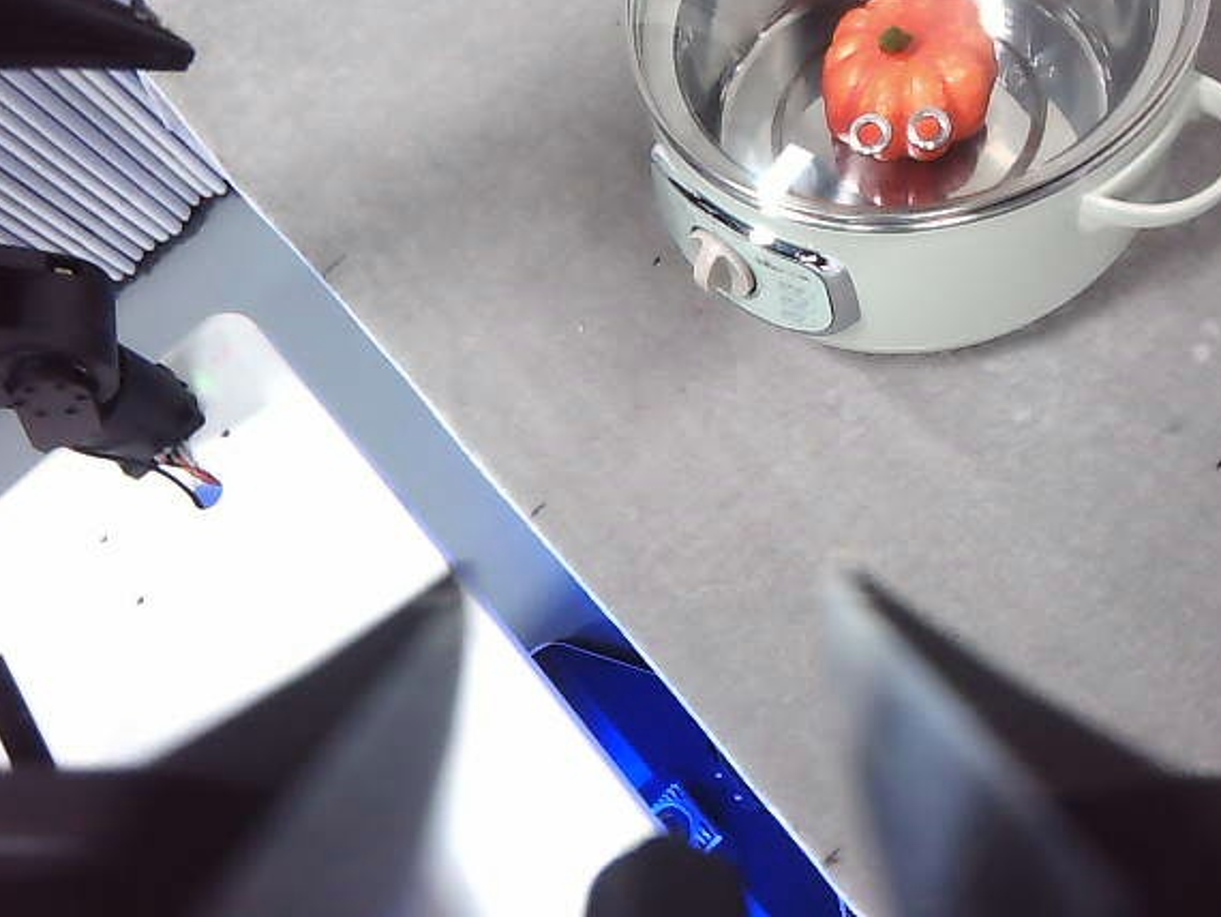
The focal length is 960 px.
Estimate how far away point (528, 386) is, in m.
0.55
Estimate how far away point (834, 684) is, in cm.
44.9
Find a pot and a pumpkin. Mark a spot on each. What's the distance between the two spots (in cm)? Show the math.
Pot: pixel (958, 286), depth ≈ 41.1 cm
Pumpkin: pixel (907, 69), depth ≈ 43.5 cm
Difference across the image ≈ 10.1 cm
Depth difference = 43.5 − 41.1 = 2.4 cm
Distance = √(difference across the image² + depth difference²) = √(10.1² + 2.4²) = 10.4 cm
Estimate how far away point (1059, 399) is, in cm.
47.2
